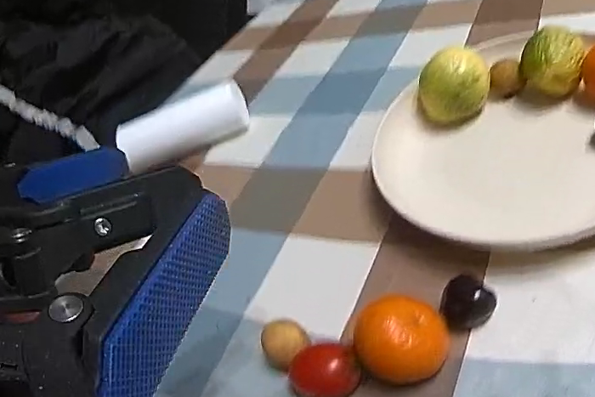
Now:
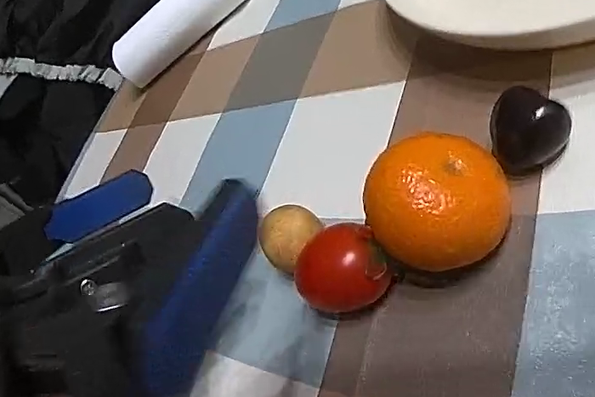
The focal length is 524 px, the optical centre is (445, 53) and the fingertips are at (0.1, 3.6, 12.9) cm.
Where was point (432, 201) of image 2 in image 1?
[403, 340]
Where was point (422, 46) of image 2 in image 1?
[395, 221]
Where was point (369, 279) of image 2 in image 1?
[346, 381]
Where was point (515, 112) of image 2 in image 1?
[460, 291]
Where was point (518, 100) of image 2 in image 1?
[463, 284]
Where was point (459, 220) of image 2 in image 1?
[417, 354]
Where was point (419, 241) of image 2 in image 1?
[389, 363]
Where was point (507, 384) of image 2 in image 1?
out of view
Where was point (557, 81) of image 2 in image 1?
[491, 270]
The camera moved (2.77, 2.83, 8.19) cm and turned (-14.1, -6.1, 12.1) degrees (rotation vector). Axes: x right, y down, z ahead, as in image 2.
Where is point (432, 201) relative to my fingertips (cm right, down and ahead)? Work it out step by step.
Match in image 1: (403, 340)
Lens distortion: large, but it has little effect on this depth
With the camera's turn undone = (403, 340) rotated by (14.1, 6.1, -12.1) degrees = (503, 187)
Parallax in x = 503 − 432 = 71 px
Pixels from centre = 503 − 445 = 58 px
Depth = (focal length × move right − pixels from centre × move ahead) ÷ parallax = (524 × 2.77 − 58 × 8.19) ÷ 71 = (1451.48 − 475.02) ÷ 71 = 976.46 ÷ 71 = 13.8 cm
Right of the camera = (x − centre x) × depth ÷ focal length = (432 − 445) × 13.8 ÷ 524 = -0.3 cm
Down from the camera = (y − centre y) × depth ÷ focal length = (201 − 53) × 13.8 ÷ 524 = 3.9 cm
Offset = (right, down, depth) − fingertips = (-0.3, 3.9, 13.8) − (0.1, 3.6, 12.9) = (-0.4, 0.3, 0.9) cm
Between the fingers? maybe
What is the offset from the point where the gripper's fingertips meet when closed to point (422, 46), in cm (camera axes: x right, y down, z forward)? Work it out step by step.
Match in image 1: (395, 221)
Lens distortion: small
With the camera's turn undone = (395, 221) rotated by (14.1, 6.1, -12.1) degrees = (473, 88)
Parallax in x = 473 − 422 = 51 px
Pixels from centre = 473 − 445 = 28 px
Depth = (focal length × move right − pixels from centre × move ahead) ÷ parallax = (524 × 2.77 − 28 × 8.19) ÷ 51 = (1451.48 − 229.32) ÷ 51 = 1222.16 ÷ 51 = 24.0 cm
Right of the camera = (x − centre x) × depth ÷ focal length = (422 − 445) × 24.0 ÷ 524 = -1.1 cm
Down from the camera = (y − centre y) × depth ÷ focal length = (46 − 53) × 24.0 ÷ 524 = -0.3 cm
Offset = (right, down, depth) − fingertips = (-1.1, -0.3, 24.0) − (0.1, 3.6, 12.9) = (-1.2, -3.9, 11.1) cm
Between the fingers? no
